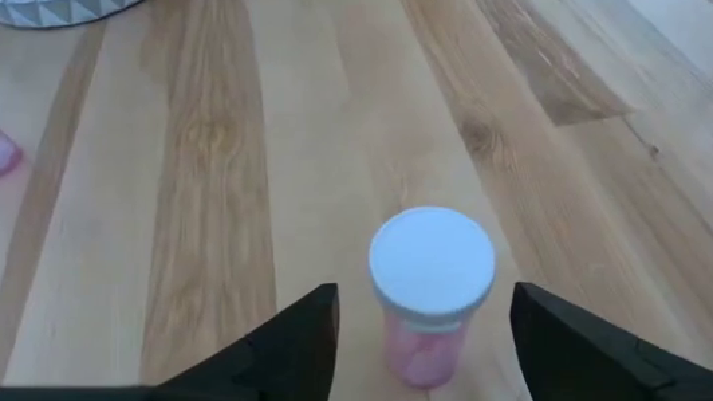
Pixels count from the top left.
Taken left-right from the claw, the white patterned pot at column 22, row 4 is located 0.220 metres left.
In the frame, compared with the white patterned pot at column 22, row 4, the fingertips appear lower.
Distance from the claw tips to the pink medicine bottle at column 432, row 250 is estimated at 0.021 metres.
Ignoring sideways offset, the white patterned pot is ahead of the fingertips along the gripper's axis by 0.178 metres.
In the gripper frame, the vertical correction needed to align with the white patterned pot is 0.089 metres up.
